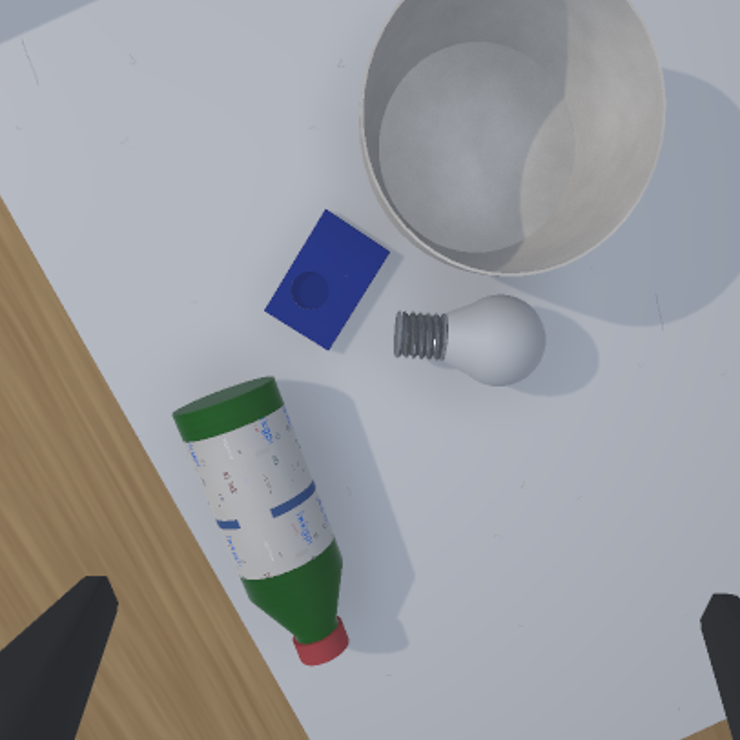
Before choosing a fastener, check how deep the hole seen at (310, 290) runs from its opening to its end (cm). 0.5 cm
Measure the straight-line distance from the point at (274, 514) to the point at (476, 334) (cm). 13.9 cm
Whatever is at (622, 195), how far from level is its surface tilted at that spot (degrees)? 88 degrees
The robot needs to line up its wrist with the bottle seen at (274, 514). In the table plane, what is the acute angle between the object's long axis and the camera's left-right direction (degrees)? 71 degrees
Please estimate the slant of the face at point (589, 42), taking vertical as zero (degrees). 8 degrees
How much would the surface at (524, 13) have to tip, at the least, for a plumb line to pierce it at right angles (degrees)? 79 degrees
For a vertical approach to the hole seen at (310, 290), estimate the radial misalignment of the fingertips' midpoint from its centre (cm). 5.4 cm
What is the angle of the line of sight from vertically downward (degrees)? 8 degrees
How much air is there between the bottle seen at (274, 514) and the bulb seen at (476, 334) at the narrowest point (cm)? 6.4 cm
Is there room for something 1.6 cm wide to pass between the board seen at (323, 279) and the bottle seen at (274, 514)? yes
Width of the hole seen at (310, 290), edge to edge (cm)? 2.1 cm
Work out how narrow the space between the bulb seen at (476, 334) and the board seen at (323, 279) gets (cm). 2.3 cm
